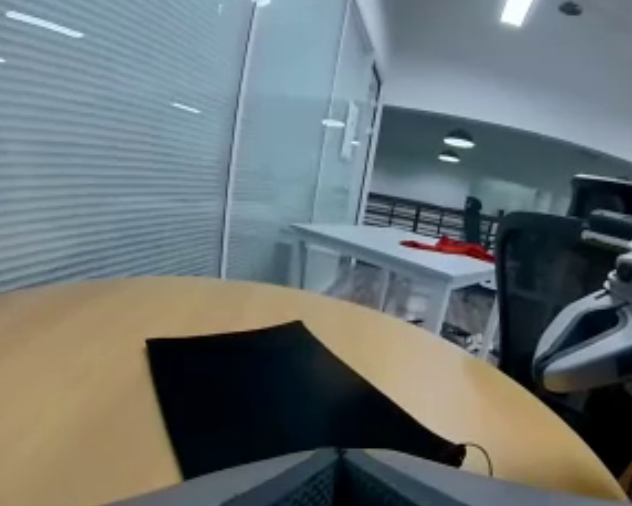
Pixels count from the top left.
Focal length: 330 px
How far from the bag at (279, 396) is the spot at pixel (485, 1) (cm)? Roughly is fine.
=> 437 centimetres
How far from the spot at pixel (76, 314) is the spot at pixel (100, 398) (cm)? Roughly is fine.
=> 25 centimetres
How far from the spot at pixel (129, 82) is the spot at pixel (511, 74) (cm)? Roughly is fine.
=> 421 centimetres
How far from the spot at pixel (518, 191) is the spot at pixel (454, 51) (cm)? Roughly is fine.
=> 211 centimetres
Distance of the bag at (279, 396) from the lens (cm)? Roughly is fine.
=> 36 centimetres
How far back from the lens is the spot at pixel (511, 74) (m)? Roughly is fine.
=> 3.41 metres
